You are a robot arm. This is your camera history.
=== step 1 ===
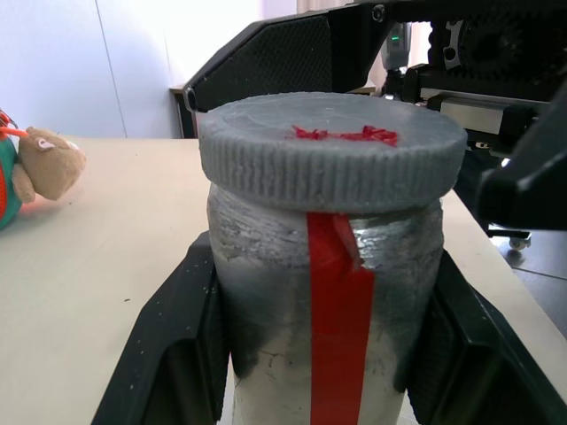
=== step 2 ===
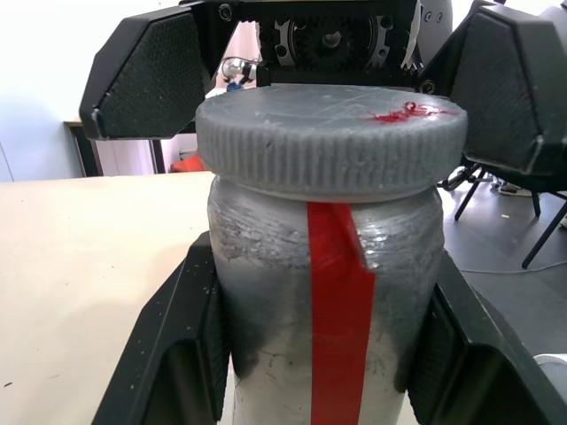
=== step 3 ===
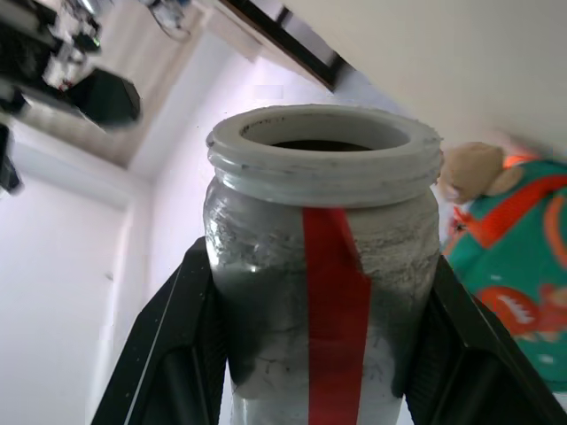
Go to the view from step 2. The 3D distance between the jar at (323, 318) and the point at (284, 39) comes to 9 cm.
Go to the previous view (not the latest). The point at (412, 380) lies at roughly 7 cm from the camera.
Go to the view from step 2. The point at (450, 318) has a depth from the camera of 6 cm.
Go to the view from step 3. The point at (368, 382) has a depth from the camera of 7 cm.
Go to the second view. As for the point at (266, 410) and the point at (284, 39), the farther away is the point at (284, 39).
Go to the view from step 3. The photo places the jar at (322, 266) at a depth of 6 cm.
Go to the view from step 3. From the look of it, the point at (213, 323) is 7 cm from the camera.
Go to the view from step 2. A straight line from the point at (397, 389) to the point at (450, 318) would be 2 cm long.
